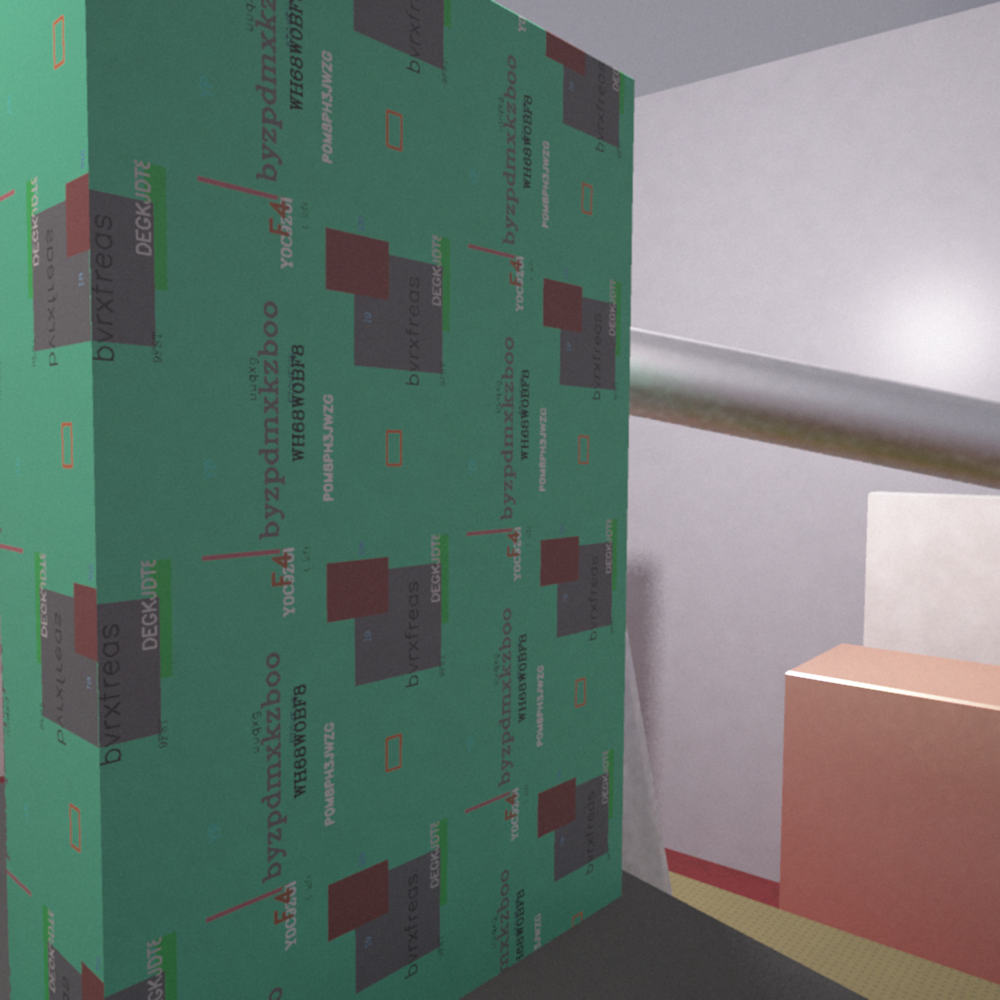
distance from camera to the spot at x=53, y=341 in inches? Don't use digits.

Seven inches.

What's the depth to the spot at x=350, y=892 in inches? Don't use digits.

Nine inches.

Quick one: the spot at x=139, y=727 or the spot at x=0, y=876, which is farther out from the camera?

The spot at x=0, y=876.

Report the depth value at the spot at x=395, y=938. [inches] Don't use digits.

Nine inches.

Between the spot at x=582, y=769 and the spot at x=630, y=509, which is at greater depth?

The spot at x=630, y=509.

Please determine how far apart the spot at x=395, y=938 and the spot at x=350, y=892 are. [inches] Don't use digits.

One inch.

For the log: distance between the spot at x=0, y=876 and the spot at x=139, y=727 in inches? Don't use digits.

Eight inches.

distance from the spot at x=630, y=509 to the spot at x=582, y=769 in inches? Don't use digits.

One hundred six inches.

